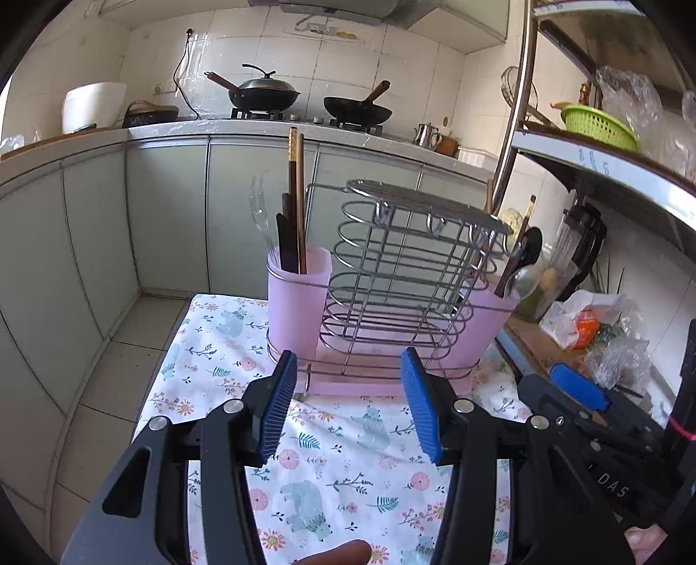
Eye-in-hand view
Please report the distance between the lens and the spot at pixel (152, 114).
I'd estimate 741 millimeters.
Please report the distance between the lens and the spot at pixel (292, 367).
I'd estimate 115 millimeters.
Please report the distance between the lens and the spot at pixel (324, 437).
I'd estimate 257 millimeters.
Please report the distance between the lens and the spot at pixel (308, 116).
I'd estimate 1217 millimeters.
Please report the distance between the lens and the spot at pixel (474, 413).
I'd estimate 71 millimeters.
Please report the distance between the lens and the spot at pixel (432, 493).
I'd estimate 212 millimeters.
